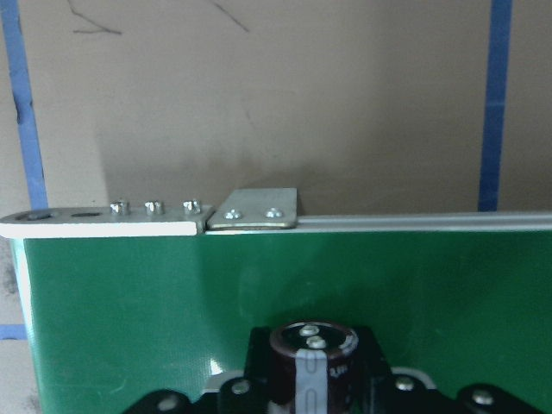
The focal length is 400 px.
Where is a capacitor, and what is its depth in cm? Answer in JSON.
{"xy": [311, 379], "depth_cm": 12.6}
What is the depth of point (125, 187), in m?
0.217
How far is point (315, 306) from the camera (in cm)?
15.4
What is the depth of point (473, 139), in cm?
20.2
